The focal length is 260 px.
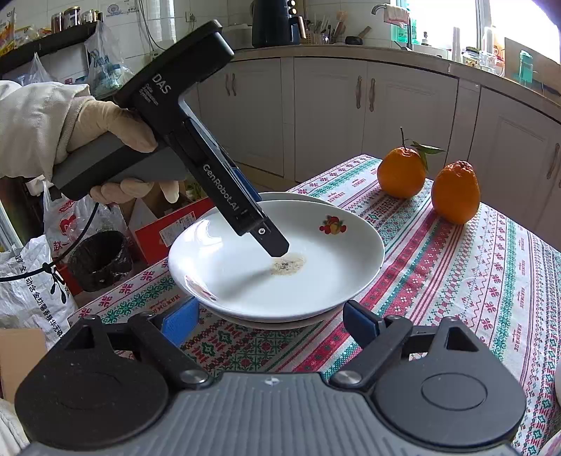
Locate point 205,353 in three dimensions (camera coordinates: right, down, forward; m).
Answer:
(-0.055, 0.092, 0.197)

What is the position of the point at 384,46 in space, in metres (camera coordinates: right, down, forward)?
(0.623, -1.072, 1.045)

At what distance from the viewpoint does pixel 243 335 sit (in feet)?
0.689

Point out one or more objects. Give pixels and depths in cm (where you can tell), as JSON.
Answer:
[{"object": "stacked plates", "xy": [281, 260]}, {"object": "black bin", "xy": [100, 260], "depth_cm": 84.4}]

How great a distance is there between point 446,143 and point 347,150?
457 millimetres

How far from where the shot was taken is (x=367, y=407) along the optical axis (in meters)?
0.044

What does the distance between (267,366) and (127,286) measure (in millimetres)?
173

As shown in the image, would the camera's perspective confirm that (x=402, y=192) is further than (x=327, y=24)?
No

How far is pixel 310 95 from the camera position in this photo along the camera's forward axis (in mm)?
1063

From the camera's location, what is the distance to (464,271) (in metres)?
0.251

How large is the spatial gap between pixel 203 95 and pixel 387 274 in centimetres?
175.9

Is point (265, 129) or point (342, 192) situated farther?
point (265, 129)

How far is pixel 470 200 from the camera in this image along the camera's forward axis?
0.927 ft

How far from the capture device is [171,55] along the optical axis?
12.4 cm

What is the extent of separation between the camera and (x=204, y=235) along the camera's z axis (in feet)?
0.764

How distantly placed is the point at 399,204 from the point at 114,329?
1.293 ft

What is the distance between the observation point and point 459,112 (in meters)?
0.664

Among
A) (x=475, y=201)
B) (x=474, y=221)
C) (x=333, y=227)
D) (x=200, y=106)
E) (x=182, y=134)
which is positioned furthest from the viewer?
(x=200, y=106)
